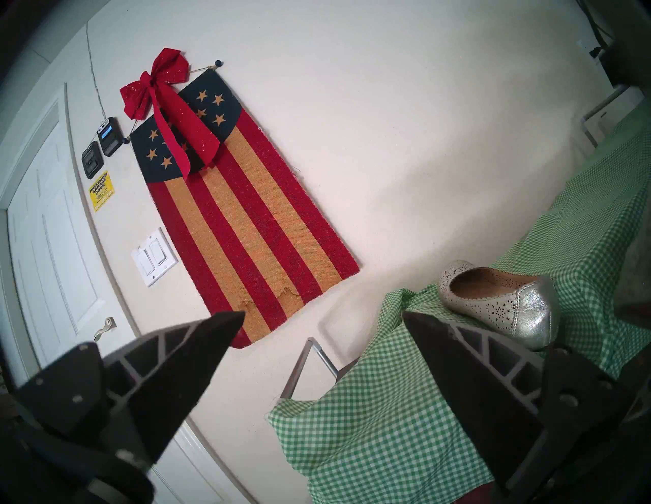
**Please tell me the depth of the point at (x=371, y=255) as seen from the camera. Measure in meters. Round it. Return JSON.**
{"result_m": 0.53}

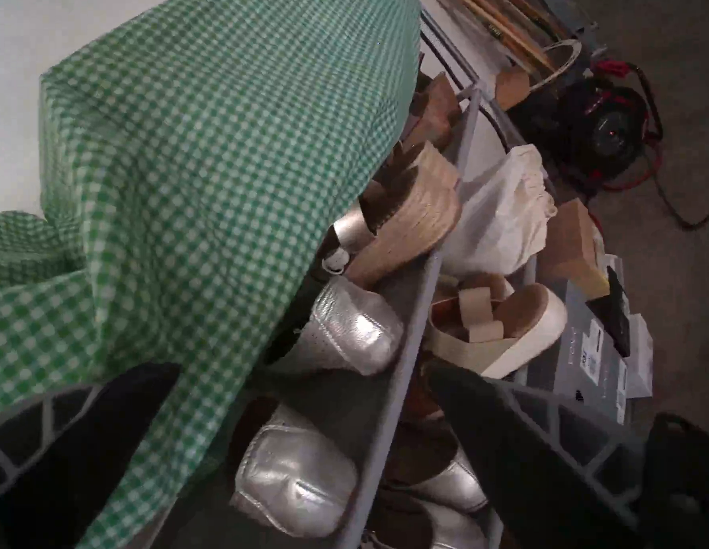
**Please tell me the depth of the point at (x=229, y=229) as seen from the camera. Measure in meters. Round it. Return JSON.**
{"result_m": 0.16}

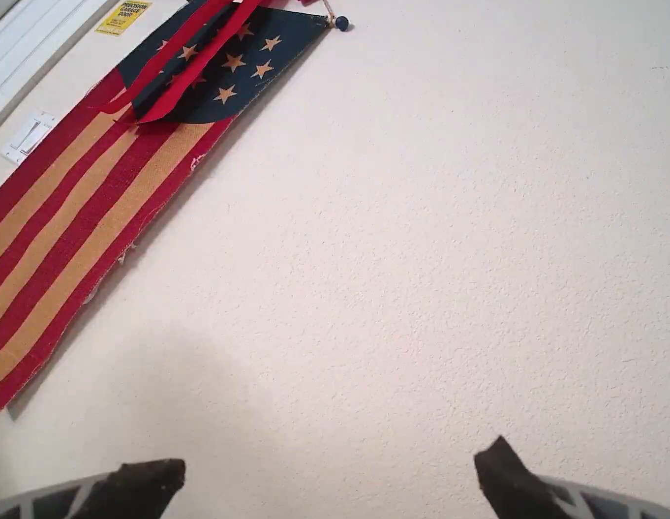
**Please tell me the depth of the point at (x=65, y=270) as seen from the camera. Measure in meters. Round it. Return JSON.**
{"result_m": 0.63}

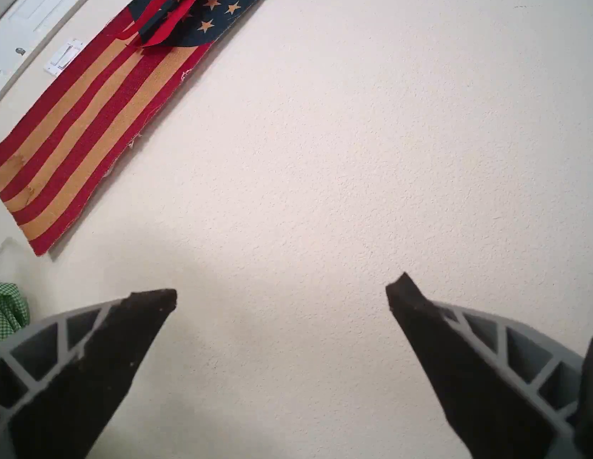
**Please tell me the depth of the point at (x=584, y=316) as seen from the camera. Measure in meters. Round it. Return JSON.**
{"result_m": 0.35}

